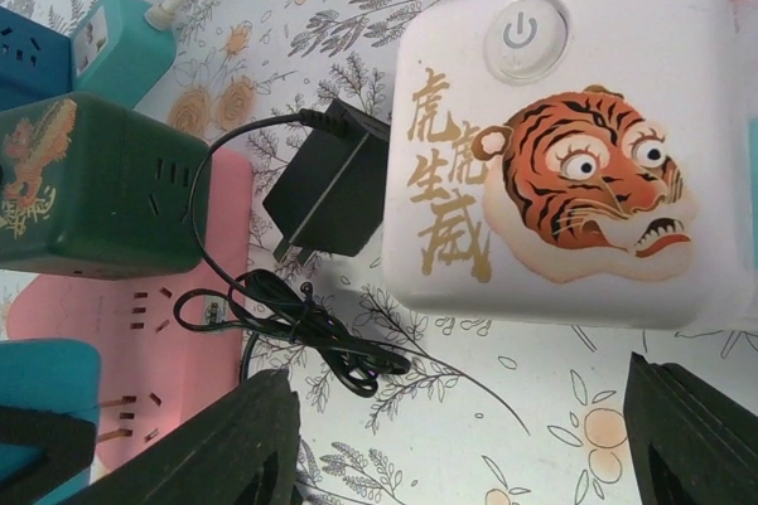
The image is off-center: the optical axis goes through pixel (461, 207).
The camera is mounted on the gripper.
Suppose the fingertips of the gripper sit at the origin. Along the camera axes, x right, y down, z forward, where is the plug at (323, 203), in mm?
=> (-48, -35, 88)
